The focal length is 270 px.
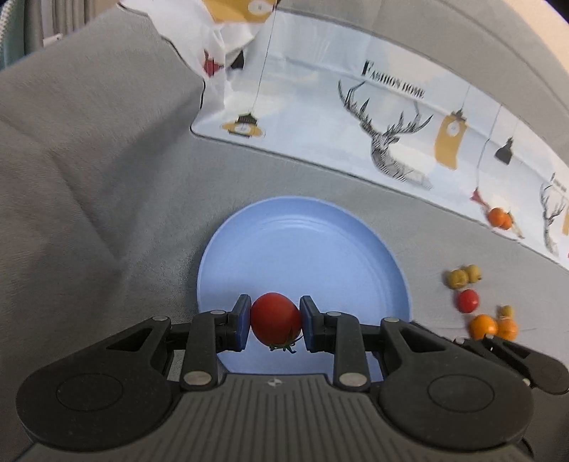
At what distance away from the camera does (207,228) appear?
0.252 m

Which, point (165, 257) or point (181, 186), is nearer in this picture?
point (165, 257)

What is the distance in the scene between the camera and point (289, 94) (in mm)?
404

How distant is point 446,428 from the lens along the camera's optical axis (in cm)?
3.6

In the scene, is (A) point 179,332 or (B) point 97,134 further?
(B) point 97,134

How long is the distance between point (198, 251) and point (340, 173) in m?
0.222

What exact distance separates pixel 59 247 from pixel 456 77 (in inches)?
23.12

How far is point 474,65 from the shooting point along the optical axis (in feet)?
1.013

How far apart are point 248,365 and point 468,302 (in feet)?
0.894

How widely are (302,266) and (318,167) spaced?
16.3 cm

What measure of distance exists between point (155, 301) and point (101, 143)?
13.1 cm

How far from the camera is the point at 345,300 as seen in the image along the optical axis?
9.11 inches

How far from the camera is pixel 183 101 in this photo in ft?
0.734

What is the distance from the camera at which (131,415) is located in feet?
0.135

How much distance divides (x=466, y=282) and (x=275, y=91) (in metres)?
0.415

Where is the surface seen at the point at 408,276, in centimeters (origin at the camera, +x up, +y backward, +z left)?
(-4.6, -28.0, -15.3)

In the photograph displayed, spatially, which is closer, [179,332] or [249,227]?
[179,332]

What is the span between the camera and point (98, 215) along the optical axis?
149 mm

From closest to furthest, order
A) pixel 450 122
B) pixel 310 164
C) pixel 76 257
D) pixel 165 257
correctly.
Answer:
pixel 76 257 → pixel 165 257 → pixel 310 164 → pixel 450 122

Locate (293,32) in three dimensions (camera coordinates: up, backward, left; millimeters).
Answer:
(329, -330, -25)

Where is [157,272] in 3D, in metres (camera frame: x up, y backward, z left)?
(-0.030, -0.213, 0.105)

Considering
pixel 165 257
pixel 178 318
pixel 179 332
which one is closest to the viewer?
pixel 179 332

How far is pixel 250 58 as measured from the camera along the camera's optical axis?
364mm
